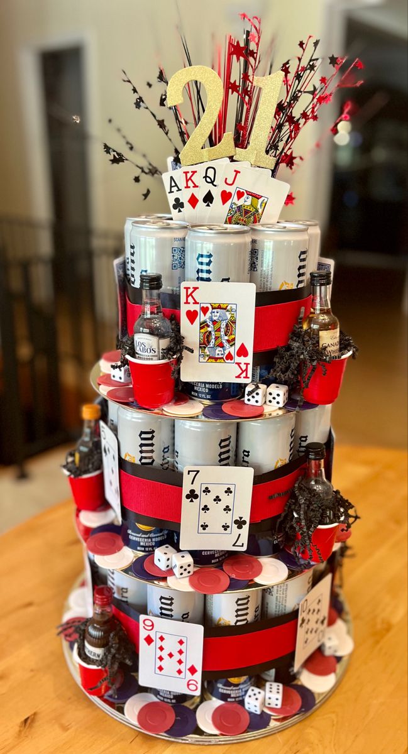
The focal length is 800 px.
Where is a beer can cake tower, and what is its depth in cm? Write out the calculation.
Location: (219, 430)
Endpoints: (192, 742), (250, 19)
Span in pixels = √((250 − 192)² + (742 − 19)²) = 725 px
Physical span ≈ 64.1 cm
Depth = focal length × physical span ÷ span in pixels = 800 × 64.1 ÷ 725 = 70.7 cm
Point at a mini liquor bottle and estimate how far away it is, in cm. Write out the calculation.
Location: (151, 322)
Endpoints: (151, 274), (151, 360)
Span in pixels = 360 − 274 = 86 px
Physical span ≈ 7.1 cm
Depth = focal length × physical span ÷ span in pixels = 800 × 7.1 ÷ 86 = 66.0 cm
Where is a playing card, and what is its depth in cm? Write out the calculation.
Location: (110, 467)
Endpoints: (103, 421), (119, 523)
Span in pixels = √((119 − 103)² + (523 − 421)²) = 103 px
Physical span ≈ 9.7 cm
Depth = focal length × physical span ÷ span in pixels = 800 × 9.7 ÷ 103 = 75.3 cm
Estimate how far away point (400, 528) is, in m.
0.99
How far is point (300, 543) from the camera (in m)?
0.71
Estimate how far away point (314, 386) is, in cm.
68.3
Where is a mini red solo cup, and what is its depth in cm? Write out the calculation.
Location: (327, 381)
Endpoints: (310, 403), (349, 351)
Span in pixels = √((349 − 310)² + (403 − 351)²) = 65 px
Physical span ≈ 5.5 cm
Depth = focal length × physical span ÷ span in pixels = 800 × 5.5 ÷ 65 = 67.7 cm
